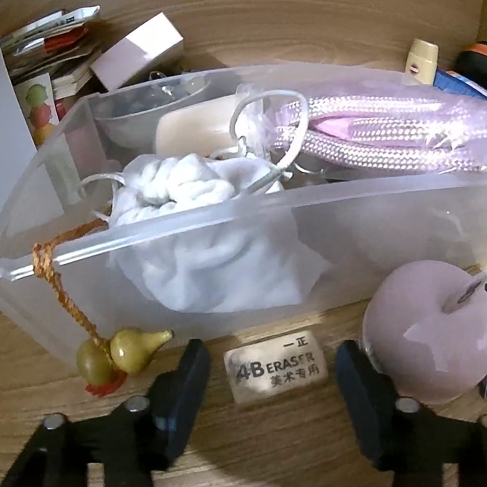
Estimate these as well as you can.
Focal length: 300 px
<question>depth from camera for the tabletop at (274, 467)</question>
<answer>9.7 centimeters</answer>
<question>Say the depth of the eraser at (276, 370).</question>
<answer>11.3 centimeters</answer>
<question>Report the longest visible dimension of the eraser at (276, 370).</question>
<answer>4.0 centimeters</answer>
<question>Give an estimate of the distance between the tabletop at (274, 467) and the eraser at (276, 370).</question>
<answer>4.0 centimeters</answer>
